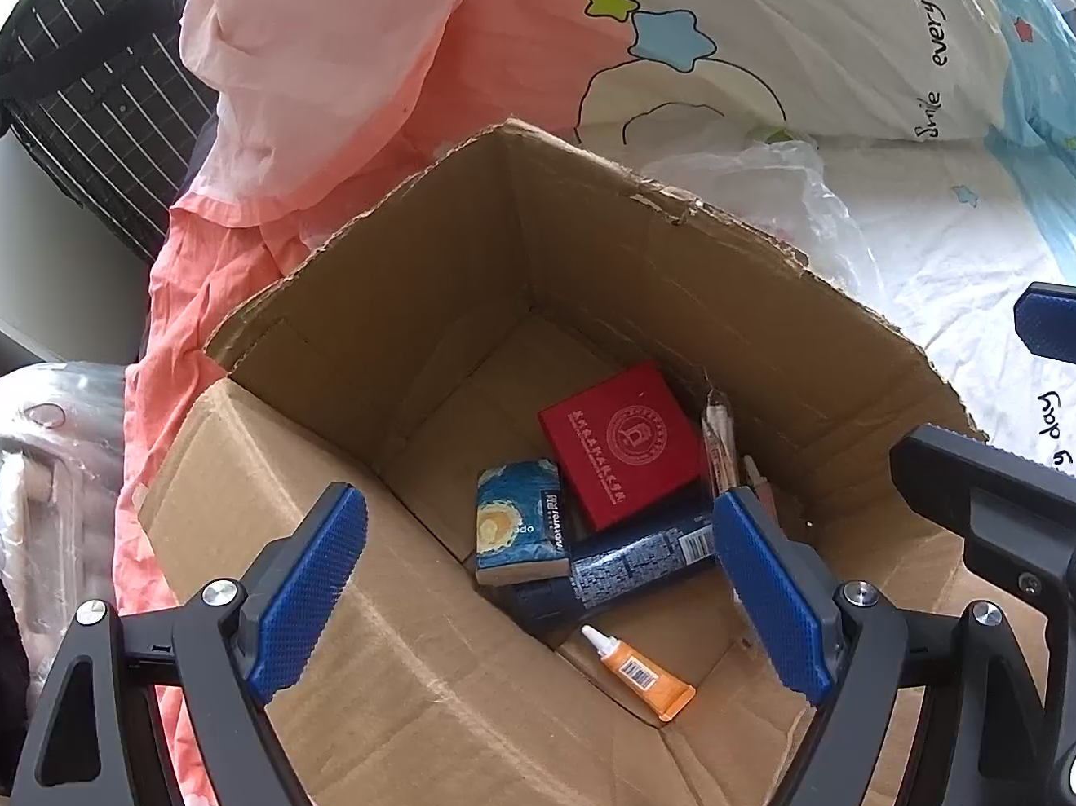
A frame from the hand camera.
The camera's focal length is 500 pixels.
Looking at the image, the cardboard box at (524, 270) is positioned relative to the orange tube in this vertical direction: up.
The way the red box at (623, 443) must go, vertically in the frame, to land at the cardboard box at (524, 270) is up.
